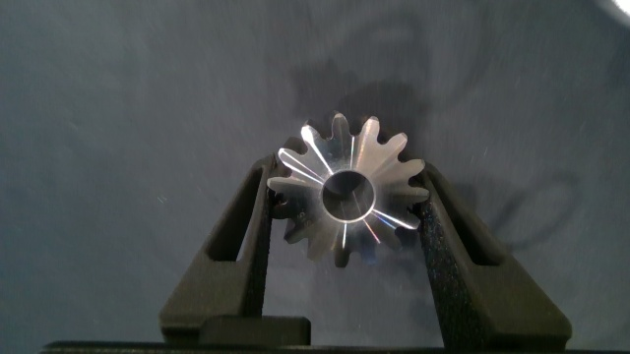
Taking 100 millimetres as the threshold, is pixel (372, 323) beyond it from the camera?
yes
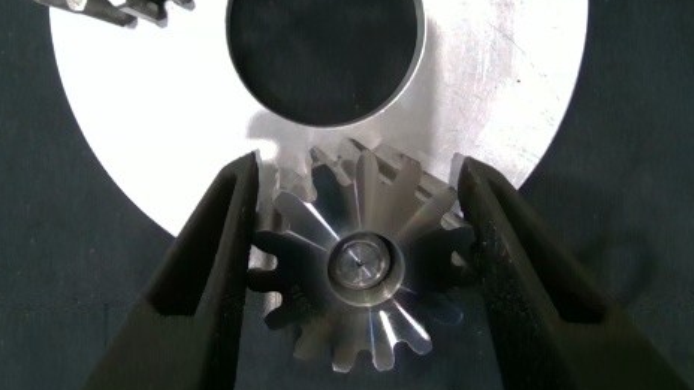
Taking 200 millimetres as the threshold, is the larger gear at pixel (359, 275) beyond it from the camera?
no
